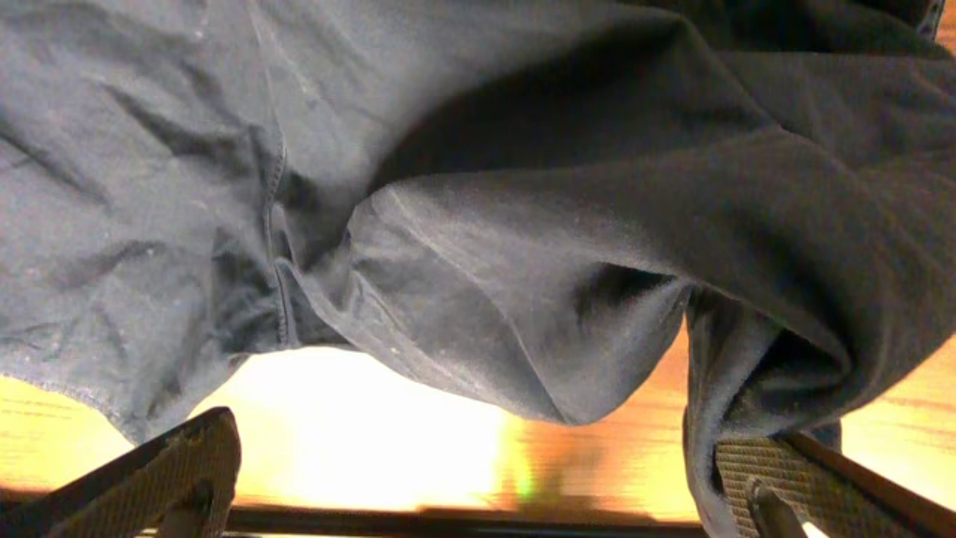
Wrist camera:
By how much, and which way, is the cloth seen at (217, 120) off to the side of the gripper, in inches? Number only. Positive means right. -4.7
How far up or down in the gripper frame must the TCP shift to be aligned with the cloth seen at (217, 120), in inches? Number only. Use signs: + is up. 1.6
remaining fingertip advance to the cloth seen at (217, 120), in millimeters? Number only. 157
